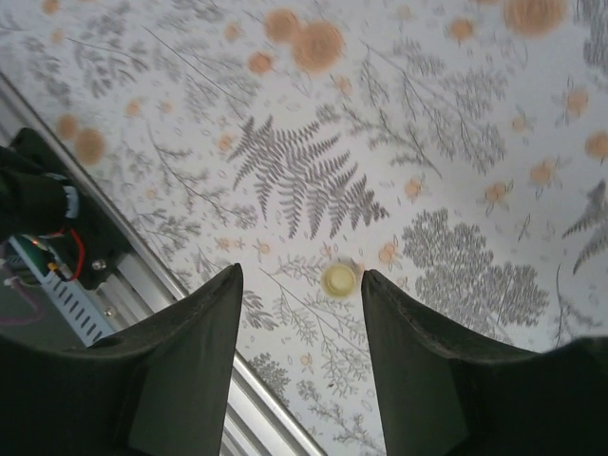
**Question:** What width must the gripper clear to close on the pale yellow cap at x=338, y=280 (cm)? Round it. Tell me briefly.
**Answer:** The pale yellow cap at x=338, y=280 is roughly 3 cm across.

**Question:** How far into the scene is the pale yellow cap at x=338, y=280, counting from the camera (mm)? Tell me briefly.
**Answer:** The pale yellow cap at x=338, y=280 is at a depth of 327 mm.

